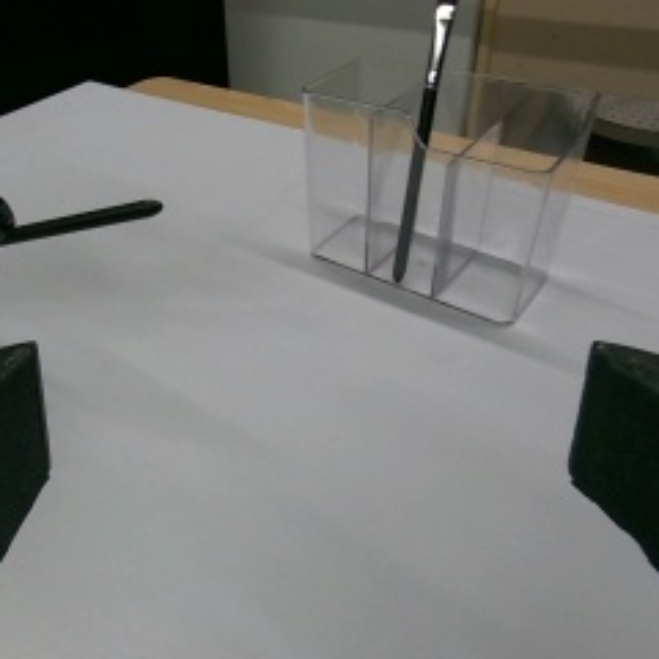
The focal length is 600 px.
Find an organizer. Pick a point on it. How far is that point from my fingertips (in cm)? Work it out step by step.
Where the fingertips would meet: pixel (301, 363), depth: about 11.2 cm
Organizer: pixel (512, 124), depth: about 30.0 cm
Ahead = object depth - fingertip depth = 30.0 - 11.2 = 18.8 cm
Right of the fingertips: about 12.1 cm
Down from the fingertips: about -10.9 cm
Total distance = sqrt(ahead^2 + right^2 + down^2) = sqrt(18.8^2 + 12.1^2 + (-10.9)^2) = 24.9 cm
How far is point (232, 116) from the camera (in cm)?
55.9
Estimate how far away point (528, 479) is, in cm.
23.5
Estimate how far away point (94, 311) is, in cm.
34.5
